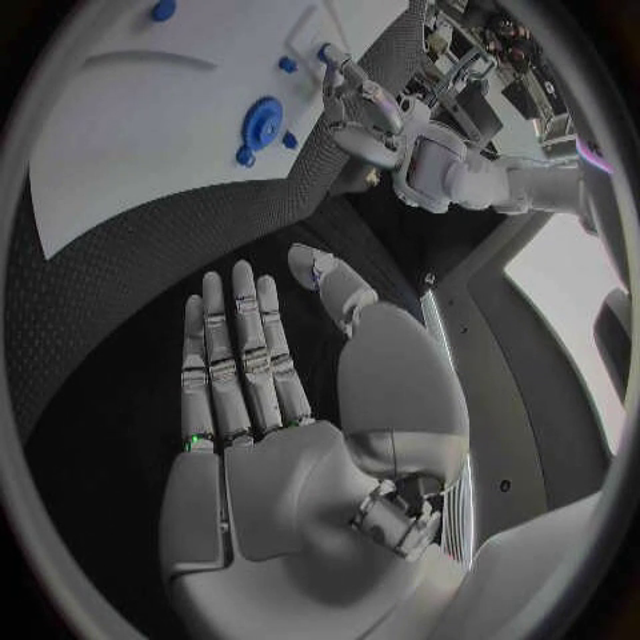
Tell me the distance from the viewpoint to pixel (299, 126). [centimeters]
23.2 cm

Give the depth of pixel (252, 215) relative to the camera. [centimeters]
33.0 cm

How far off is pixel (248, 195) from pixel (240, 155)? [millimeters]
96 mm

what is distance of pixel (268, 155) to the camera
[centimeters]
23.1 cm

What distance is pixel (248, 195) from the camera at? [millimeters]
271 mm

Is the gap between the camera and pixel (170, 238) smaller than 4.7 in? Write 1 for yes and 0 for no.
0

